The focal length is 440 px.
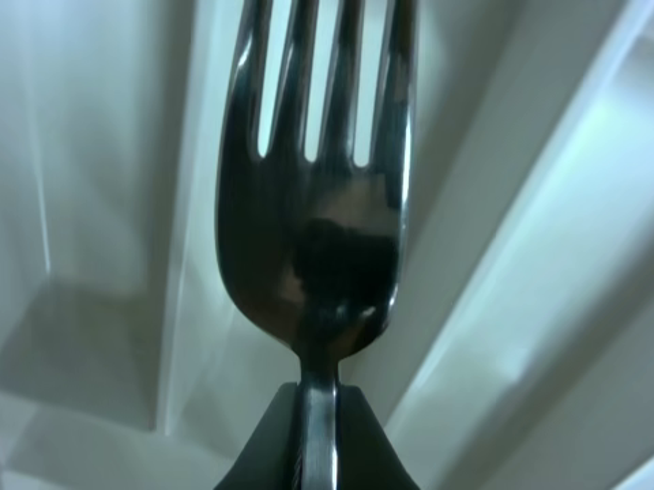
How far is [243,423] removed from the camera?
261 millimetres

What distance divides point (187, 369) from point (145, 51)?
0.158 metres

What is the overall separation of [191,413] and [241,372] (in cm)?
3.7

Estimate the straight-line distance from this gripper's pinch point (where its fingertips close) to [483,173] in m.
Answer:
0.109

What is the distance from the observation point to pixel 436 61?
0.520ft

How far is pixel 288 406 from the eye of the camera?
0.260ft

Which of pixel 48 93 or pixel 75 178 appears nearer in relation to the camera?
pixel 48 93

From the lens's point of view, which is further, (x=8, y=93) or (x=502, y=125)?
(x=8, y=93)

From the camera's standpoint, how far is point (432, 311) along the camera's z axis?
199 millimetres

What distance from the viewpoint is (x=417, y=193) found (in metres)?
0.184

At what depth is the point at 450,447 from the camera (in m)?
0.265

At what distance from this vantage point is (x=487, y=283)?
203mm

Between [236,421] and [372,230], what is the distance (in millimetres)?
216

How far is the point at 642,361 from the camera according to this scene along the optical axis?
0.185 m

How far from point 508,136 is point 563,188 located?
41 mm

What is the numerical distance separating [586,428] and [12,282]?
290mm

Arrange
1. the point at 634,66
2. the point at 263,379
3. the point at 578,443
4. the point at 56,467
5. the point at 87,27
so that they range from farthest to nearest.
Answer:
the point at 56,467 → the point at 263,379 → the point at 578,443 → the point at 87,27 → the point at 634,66

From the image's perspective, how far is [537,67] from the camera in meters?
0.144

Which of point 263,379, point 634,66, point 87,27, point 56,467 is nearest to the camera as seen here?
point 634,66

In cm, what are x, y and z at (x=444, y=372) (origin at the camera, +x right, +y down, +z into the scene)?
(6.2, 6.7, 23.5)

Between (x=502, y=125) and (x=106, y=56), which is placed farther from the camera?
(x=106, y=56)

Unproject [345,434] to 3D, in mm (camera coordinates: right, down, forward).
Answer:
(3, 30, 69)

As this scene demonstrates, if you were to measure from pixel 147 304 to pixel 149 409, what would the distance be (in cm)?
5.7

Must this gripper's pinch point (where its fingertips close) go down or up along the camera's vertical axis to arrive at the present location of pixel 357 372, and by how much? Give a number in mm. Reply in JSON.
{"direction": "down", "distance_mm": 33}

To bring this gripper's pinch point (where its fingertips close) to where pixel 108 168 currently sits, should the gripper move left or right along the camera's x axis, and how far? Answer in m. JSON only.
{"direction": "left", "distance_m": 0.100}

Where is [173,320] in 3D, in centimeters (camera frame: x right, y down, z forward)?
(-7.1, 3.5, 20.3)

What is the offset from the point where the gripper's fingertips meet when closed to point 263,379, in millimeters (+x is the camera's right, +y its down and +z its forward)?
(-35, 43, 161)
